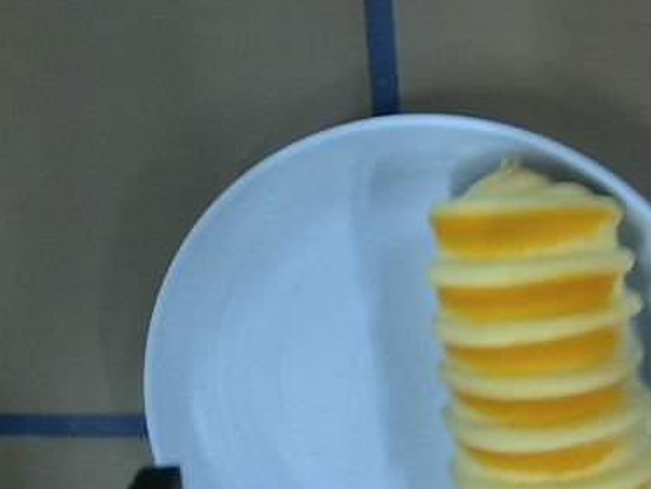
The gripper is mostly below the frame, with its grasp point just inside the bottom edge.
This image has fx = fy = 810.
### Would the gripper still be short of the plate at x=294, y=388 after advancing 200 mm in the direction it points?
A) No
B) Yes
A

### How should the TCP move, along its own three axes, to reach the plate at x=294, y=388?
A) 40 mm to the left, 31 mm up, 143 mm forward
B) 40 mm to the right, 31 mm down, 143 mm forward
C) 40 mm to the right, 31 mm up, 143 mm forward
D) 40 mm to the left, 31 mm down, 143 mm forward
D

